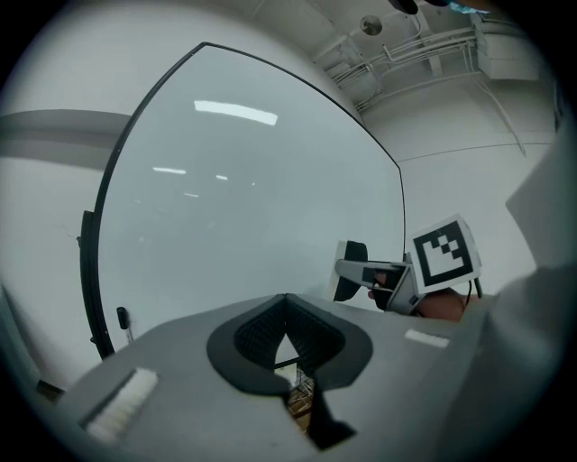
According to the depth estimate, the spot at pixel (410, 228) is 108 cm from the camera.
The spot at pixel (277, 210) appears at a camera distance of 27 cm.
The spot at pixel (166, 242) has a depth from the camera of 18 cm.
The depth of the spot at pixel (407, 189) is 112 cm.
